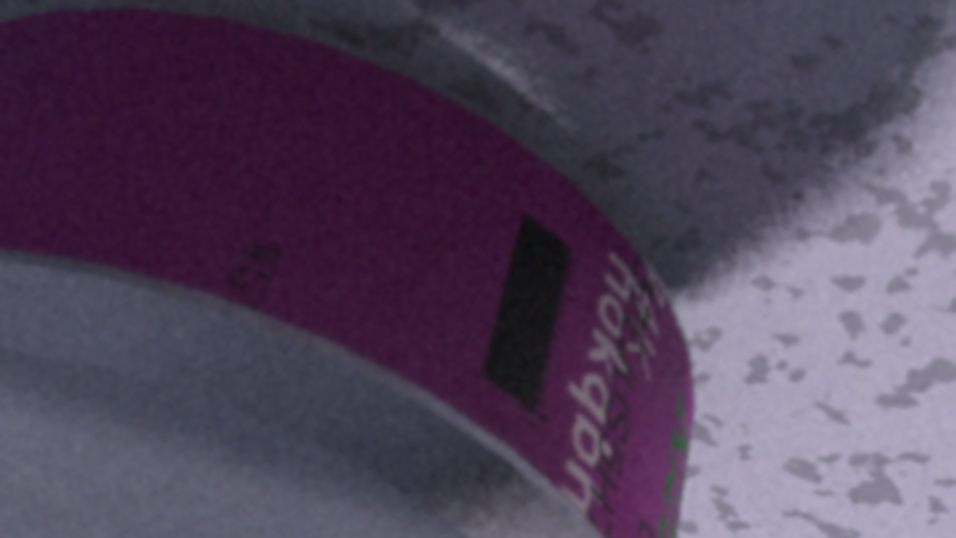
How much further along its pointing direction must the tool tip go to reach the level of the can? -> ~0.011 m.
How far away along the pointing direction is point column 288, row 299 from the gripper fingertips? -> ~0.016 m.
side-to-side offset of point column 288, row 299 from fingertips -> 0.002 m right.
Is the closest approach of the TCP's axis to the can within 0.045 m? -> Yes.
